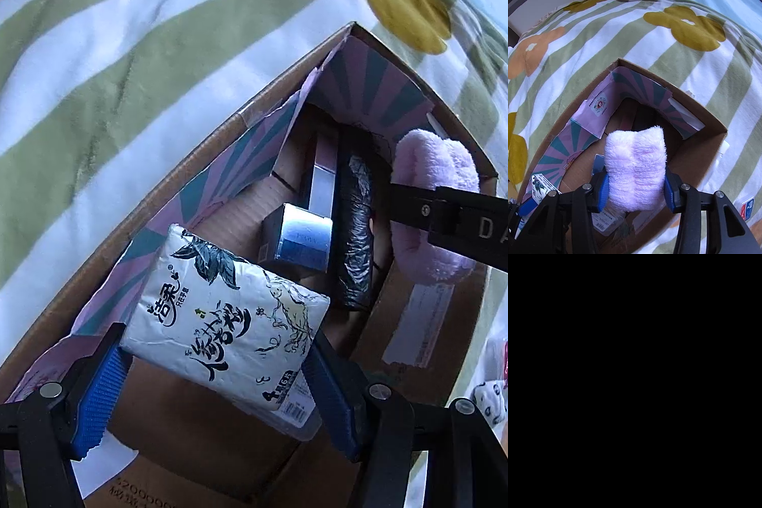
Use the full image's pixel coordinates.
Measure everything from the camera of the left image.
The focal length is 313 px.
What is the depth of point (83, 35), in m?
0.210
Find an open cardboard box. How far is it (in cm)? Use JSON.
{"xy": [196, 153], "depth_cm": 11.1}
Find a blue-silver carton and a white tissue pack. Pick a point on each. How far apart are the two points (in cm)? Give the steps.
Blue-silver carton: pixel (300, 240), depth ≈ 19.2 cm
White tissue pack: pixel (222, 326), depth ≈ 9.5 cm
Offset across the image ≈ 6.0 cm
Depth offset = 19.2 - 9.5 = 9.7 cm
Distance = √(offset across the image² + depth offset²) = √(6.0² + 9.7²) = 11.4 cm
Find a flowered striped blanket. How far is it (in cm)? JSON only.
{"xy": [14, 93], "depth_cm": 19.3}
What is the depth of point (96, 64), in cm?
21.0
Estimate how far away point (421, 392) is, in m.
0.134
